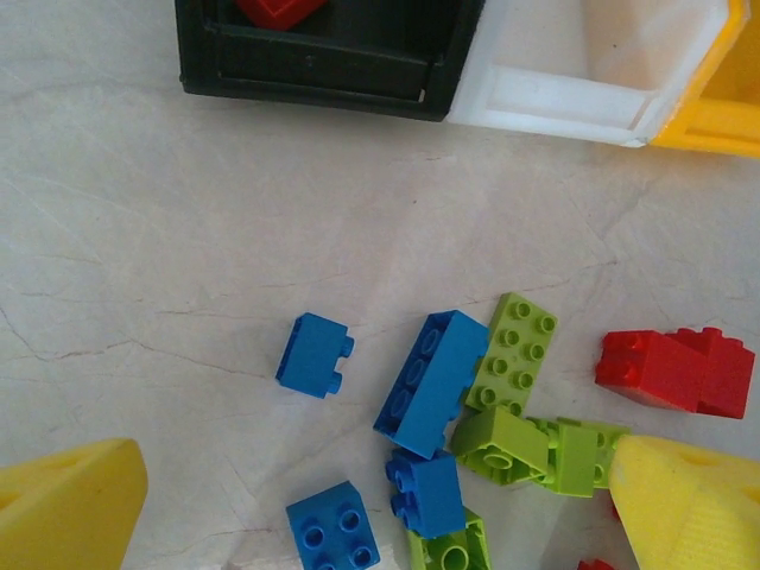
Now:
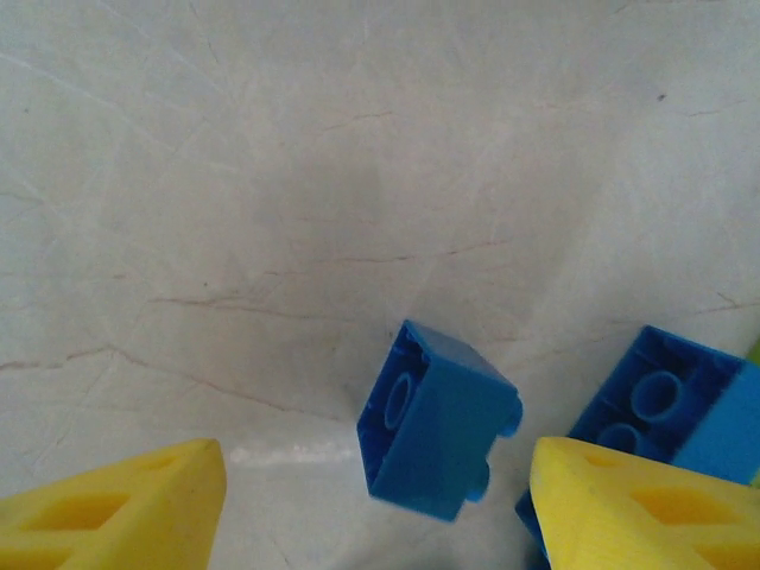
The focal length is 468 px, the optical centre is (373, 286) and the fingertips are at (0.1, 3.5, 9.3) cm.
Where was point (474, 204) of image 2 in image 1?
[328, 256]
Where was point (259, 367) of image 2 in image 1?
[217, 347]
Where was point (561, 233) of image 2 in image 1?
[375, 268]
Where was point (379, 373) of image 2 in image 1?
[285, 347]
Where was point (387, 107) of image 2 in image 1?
[280, 211]
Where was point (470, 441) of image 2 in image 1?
[326, 354]
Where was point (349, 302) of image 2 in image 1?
[266, 308]
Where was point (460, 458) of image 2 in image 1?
[321, 366]
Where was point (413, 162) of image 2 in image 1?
[295, 236]
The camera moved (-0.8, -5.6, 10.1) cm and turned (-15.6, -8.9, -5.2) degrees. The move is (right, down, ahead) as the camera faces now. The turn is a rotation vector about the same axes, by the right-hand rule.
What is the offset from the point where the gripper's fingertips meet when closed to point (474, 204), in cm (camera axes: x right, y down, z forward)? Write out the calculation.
Match in image 1: (328, 256)
Lens distortion: small
With the camera's turn undone = (328, 256) rotated by (15.6, 8.9, 5.2) degrees = (410, 122)
Shift in y = 122 - 204 = -82 px
Pixels from centre = 122 - 286 = -164 px
Depth = (focal length × move down - pixels from centre × move ahead) / shift = (468 × (-5.6) - (-164) × 10.1) / (-82) = (-2620.8 - (-1656.4)) / (-82) = -964.4 / (-82) = 11.8 cm
Right of the camera = (x - centre x) × depth / focal length = (474 - 373) × 11.8 / 468 = 2.5 cm
Down from the camera = (y - centre y) × depth / focal length = (204 - 286) × 11.8 / 468 = -2.1 cm
From the fingertips = (right, down, depth) - fingertips = (2.5, -2.1, 11.8) - (0.1, 3.5, 9.3) = (2.4, -5.6, 2.5) cm
Would the fingertips close on that exact spot? no
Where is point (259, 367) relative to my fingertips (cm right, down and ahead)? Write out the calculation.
Match in image 1: (217, 347)
Lens distortion: small
With the camera's turn undone = (217, 347) rotated by (15.6, 8.9, 5.2) degrees = (295, 208)
Shift in y = 208 - 367 = -159 px
Pixels from centre = 208 - 286 = -78 px
Depth = (focal length × move down - pixels from centre × move ahead) / shift = (468 × (-5.6) - (-78) × 10.1) / (-159) = (-2620.8 - (-787.8)) / (-159) = -1833 / (-159) = 11.5 cm
Right of the camera = (x - centre x) × depth / focal length = (259 - 373) × 11.5 / 468 = -2.8 cm
Down from the camera = (y - centre y) × depth / focal length = (367 - 286) × 11.5 / 468 = 2.0 cm
From the fingertips = (right, down, depth) - fingertips = (-2.8, 2.0, 11.5) - (0.1, 3.5, 9.3) = (-2.9, -1.5, 2.2) cm
Would the fingertips close on that exact spot? no
